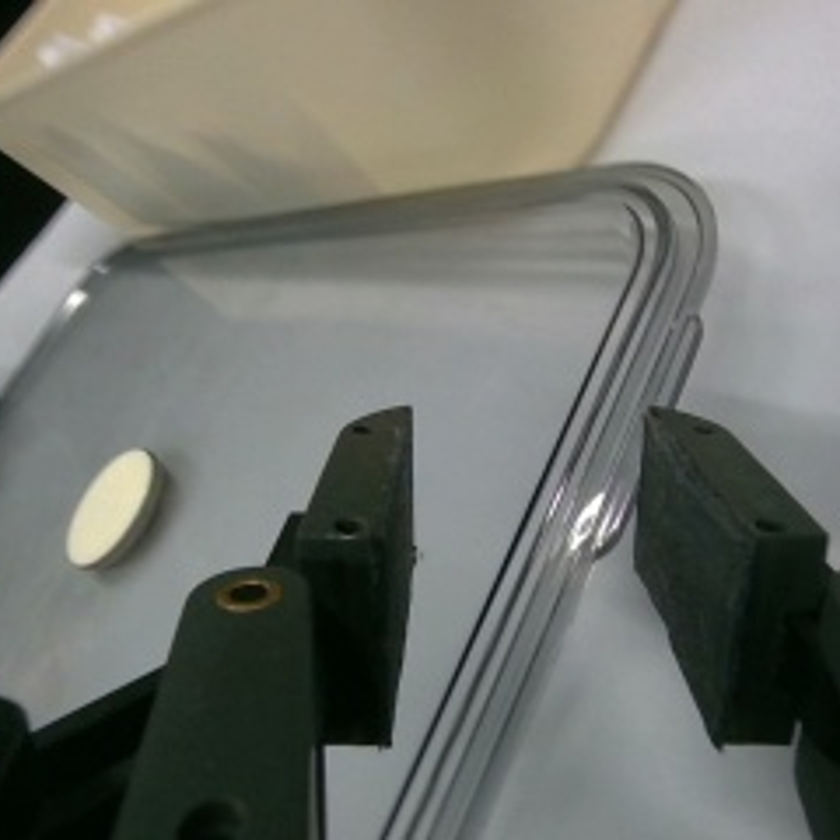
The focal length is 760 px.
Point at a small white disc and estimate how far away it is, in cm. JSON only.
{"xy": [117, 505], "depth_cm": 20.8}
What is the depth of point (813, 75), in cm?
15.3
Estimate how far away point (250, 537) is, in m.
0.180
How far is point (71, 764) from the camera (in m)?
0.063
